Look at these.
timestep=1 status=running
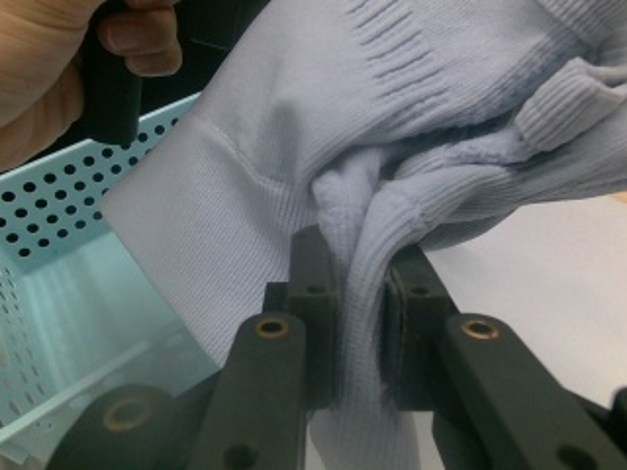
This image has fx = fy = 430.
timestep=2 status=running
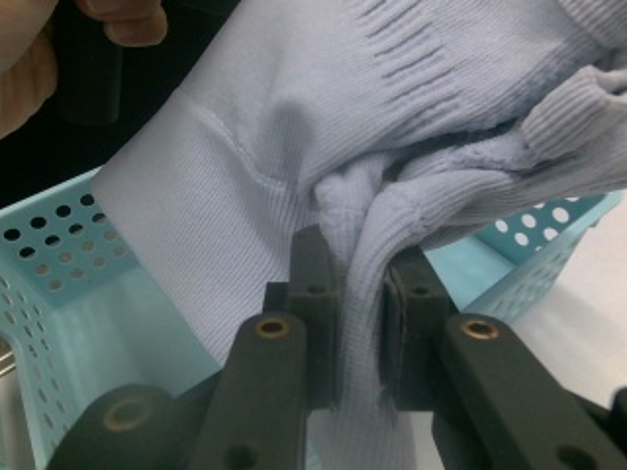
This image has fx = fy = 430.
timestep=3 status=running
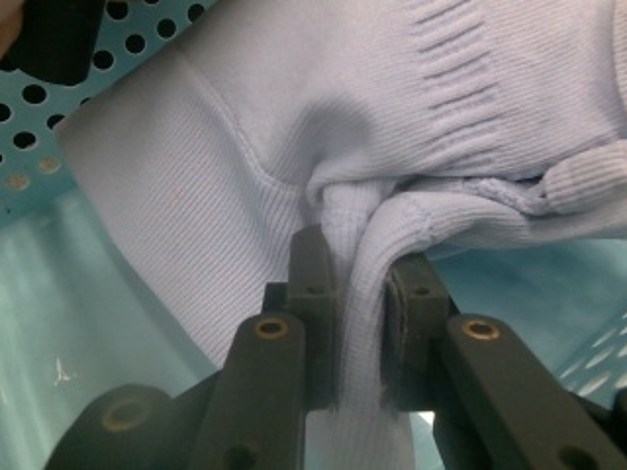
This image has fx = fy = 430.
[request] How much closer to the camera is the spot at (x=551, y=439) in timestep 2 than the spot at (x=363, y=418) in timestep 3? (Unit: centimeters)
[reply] 4.0 cm
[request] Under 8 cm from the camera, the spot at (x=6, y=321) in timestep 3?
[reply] Nope
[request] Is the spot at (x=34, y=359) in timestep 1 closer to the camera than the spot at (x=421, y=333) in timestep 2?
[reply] Nope
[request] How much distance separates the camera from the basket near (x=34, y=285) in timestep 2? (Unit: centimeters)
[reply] Approximately 26.3 cm
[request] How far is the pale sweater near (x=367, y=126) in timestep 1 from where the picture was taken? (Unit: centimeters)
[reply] Approximately 9.5 cm
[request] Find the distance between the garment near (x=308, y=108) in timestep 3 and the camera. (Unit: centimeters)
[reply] Approximately 9.8 cm
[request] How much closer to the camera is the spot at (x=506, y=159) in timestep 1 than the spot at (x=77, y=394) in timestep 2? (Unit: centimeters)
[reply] 15.3 cm
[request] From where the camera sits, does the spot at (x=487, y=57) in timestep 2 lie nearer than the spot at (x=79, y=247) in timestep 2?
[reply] Yep
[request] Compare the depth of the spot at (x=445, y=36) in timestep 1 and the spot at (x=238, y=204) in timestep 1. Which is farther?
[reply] The spot at (x=238, y=204) in timestep 1
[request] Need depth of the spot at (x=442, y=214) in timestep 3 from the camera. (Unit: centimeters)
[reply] Approximately 8.7 cm
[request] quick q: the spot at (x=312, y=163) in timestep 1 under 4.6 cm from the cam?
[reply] Nope
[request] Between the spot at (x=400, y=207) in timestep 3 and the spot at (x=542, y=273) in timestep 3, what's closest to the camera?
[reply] The spot at (x=400, y=207) in timestep 3
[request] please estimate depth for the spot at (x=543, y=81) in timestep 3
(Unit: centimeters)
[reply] Approximately 8.3 cm
